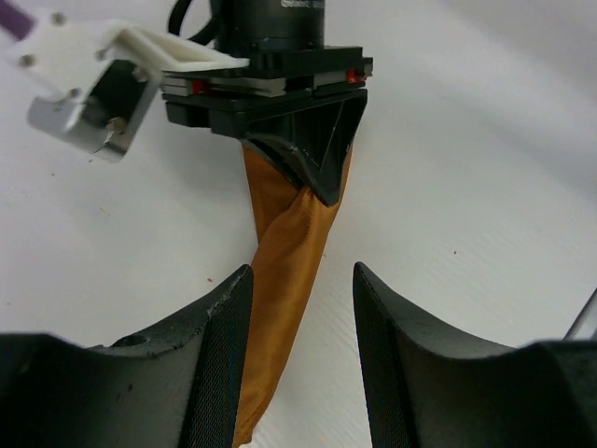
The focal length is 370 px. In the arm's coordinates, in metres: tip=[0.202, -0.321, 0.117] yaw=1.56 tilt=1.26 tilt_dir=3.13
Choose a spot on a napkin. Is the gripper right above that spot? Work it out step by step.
Napkin: pixel (284, 261)
Where the gripper would land: (299, 307)
Error right in the image ≈ -0.009 m
Error up in the image ≈ 0.028 m
Image right, in the arm's axes = (cos(yaw), sin(yaw)) = (cos(1.56), sin(1.56)) = (0.011, 1.000)
Image up, in the arm's axes = (-sin(yaw), cos(yaw)) = (-1.000, 0.011)
Move = error right × image right + error up × image up = -0.009 × (0.011, 1.000) + 0.028 × (-1.000, 0.011) = (-0.028, -0.009) m
Goal = tip + move = (0.202, -0.321) + (-0.028, -0.009) = (0.174, -0.330) m
Distance to move = √((-0.028)² + (-0.009)²) = 0.029 m
Lined up (within 0.02 m)? 0.029 ≥ 0.02, so no
